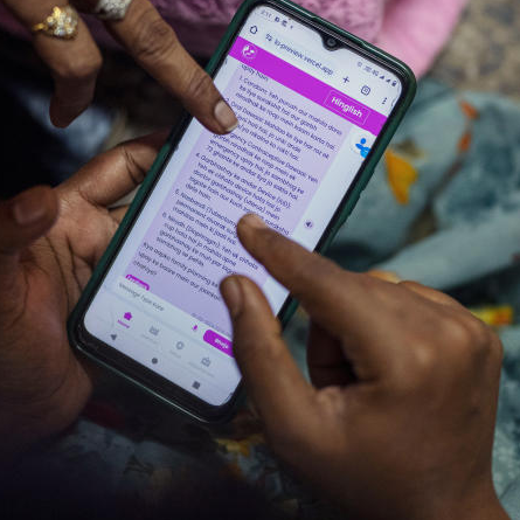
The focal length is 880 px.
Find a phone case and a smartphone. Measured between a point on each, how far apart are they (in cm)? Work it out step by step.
Phone case: pixel (163, 160), depth ≈ 31.2 cm
Smartphone: pixel (226, 179), depth ≈ 30.9 cm
Offset in the image plane ≈ 2.3 cm
Depth offset = 31.2 - 30.9 = 0.3 cm
Distance = √(offset in the image plane² + depth offset²) = √(2.3² + 0.3²) = 2.3 cm
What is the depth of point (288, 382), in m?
0.261
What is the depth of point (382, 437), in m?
0.252
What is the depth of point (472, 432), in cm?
26.3
